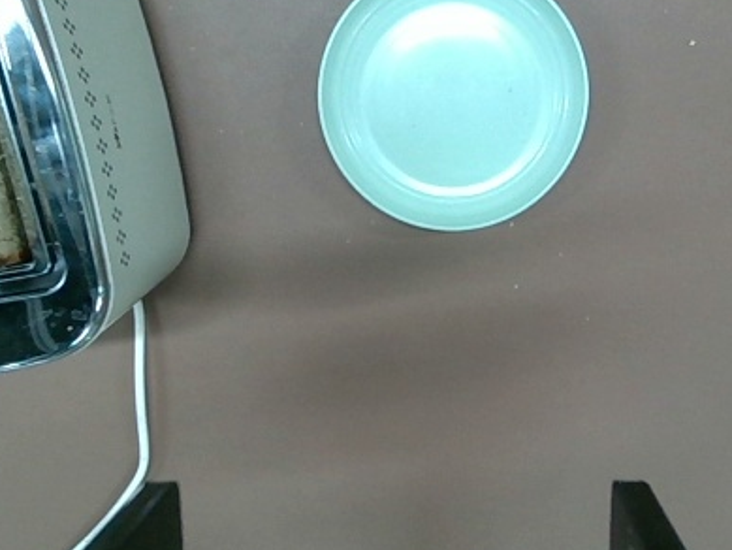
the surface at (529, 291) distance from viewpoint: 582 millimetres.
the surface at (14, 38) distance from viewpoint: 373 millimetres.
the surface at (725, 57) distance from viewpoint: 523 millimetres.
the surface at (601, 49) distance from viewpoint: 528 millimetres.
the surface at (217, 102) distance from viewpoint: 554 millimetres.
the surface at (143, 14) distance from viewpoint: 539 millimetres.
